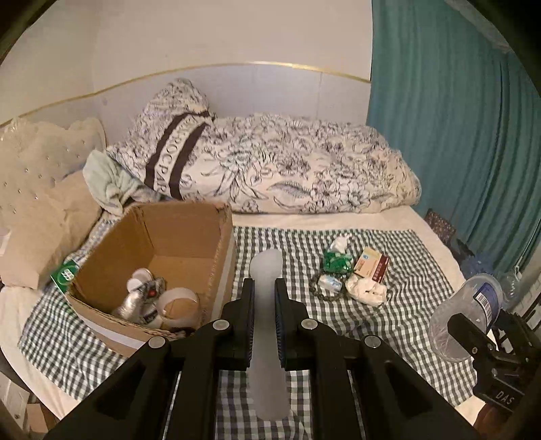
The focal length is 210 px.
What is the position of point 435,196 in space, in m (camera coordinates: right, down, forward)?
(1.615, -0.331, 1.423)

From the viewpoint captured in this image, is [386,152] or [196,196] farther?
[386,152]

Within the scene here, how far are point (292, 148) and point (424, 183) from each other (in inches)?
57.10

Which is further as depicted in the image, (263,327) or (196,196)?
(196,196)

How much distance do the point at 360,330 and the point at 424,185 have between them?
170.4 centimetres

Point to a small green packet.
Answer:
(64, 275)

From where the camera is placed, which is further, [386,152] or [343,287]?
[386,152]

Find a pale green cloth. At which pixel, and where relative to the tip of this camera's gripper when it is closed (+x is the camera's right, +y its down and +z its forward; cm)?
(104, 182), offset (-56.9, -21.3, 45.0)

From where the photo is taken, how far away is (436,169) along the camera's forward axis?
4.127 feet

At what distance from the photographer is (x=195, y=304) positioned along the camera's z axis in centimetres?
36.8

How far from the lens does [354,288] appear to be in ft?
1.24

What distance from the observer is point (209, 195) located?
1.958ft

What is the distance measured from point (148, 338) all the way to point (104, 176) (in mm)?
694

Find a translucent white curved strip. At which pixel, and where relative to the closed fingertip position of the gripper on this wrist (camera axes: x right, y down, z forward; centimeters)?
(266, 325), offset (0.3, 1.6, -2.4)

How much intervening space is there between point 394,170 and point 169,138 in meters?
0.84

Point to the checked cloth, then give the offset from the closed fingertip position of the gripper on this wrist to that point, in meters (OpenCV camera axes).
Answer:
(399,325), offset (0.283, 0.156, 0.200)

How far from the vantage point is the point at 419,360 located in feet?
0.83

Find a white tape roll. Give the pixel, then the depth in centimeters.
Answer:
[179,299], 37.5 centimeters

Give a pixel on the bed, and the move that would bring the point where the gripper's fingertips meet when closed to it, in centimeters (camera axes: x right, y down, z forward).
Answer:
[419, 220], offset (62.5, -8.2, 52.4)

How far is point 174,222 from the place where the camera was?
0.42 metres

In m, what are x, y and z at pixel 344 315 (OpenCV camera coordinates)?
(0.162, 0.164, 0.368)

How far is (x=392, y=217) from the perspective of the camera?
66.6 cm

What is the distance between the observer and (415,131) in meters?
1.11
